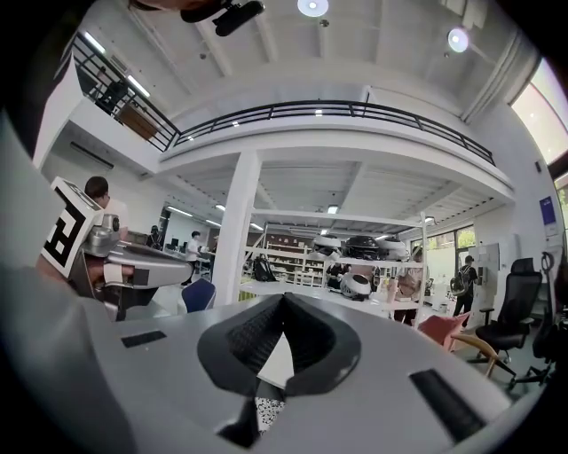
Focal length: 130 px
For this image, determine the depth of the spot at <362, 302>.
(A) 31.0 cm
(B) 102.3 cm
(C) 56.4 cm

B

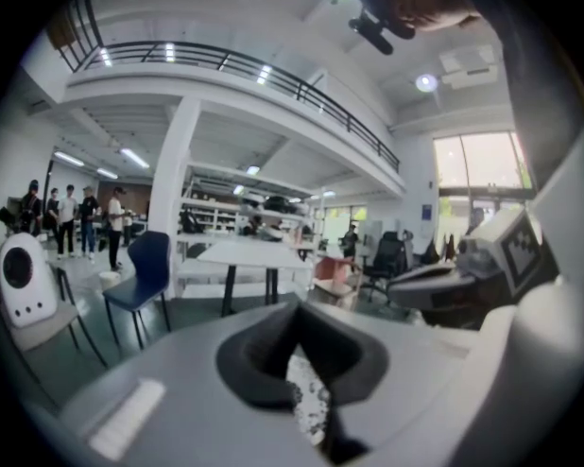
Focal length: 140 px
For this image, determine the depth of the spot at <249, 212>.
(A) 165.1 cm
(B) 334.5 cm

A

